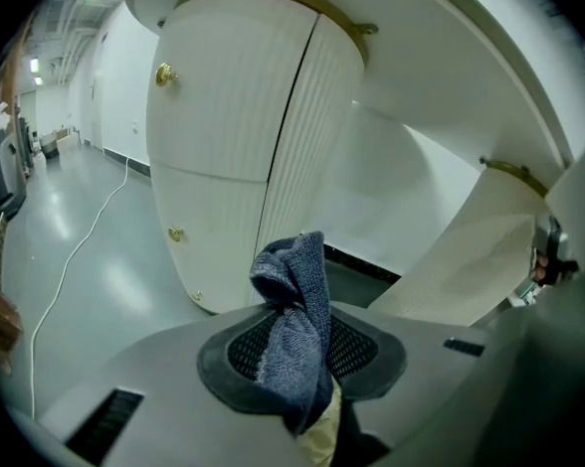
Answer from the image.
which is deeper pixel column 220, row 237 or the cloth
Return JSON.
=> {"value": "pixel column 220, row 237"}
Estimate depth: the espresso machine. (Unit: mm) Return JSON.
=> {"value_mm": null}
